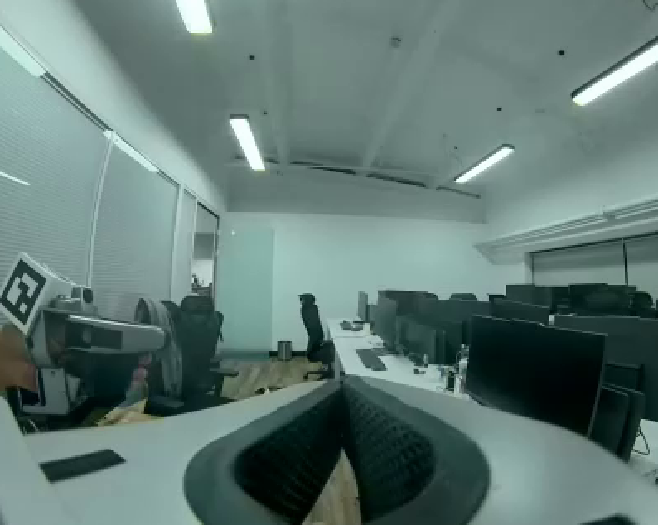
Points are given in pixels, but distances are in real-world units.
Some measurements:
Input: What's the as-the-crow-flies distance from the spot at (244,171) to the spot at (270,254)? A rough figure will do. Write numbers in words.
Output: One hundred sixty-three centimetres.
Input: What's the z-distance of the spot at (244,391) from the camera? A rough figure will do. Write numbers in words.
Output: Two hundred seventy-two centimetres.
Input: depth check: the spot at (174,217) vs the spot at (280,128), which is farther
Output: The spot at (280,128).
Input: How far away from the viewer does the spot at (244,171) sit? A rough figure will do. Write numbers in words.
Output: Four hundred thirty-three centimetres.
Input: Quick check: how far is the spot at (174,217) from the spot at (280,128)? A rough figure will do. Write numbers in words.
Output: One hundred eighty-five centimetres.
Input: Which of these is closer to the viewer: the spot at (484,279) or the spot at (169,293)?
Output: The spot at (169,293).
